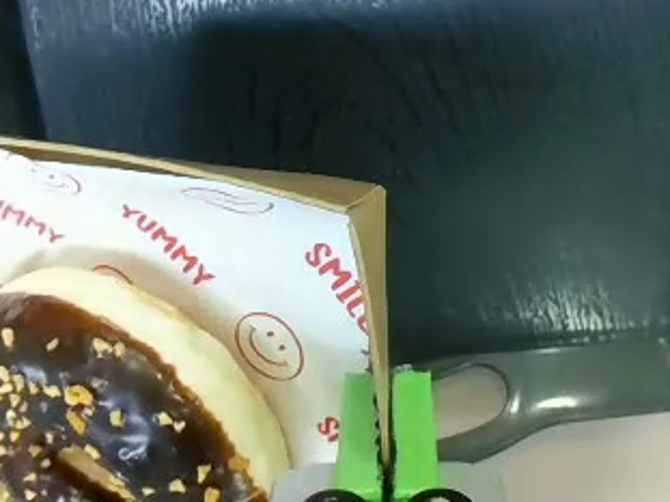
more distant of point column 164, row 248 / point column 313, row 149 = Point column 313, row 149
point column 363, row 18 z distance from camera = 10.1 inches
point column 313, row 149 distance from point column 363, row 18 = 2.0 inches
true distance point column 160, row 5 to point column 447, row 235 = 5.3 inches
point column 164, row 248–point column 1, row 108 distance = 6.4 inches
